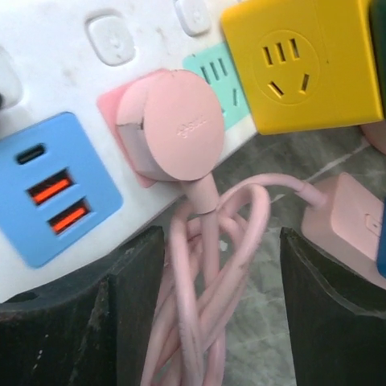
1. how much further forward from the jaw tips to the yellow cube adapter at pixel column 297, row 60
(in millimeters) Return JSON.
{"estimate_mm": 48}
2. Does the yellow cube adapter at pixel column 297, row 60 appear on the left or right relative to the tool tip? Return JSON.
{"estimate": "right"}
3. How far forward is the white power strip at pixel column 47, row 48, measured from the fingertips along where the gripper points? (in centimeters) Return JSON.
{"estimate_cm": 1.4}
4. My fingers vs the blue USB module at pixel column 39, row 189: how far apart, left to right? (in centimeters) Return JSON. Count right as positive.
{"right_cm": -4.9}
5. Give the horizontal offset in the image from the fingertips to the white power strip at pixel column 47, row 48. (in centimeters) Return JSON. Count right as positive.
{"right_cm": -4.8}
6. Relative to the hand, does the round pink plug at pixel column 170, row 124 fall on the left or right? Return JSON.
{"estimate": "left"}
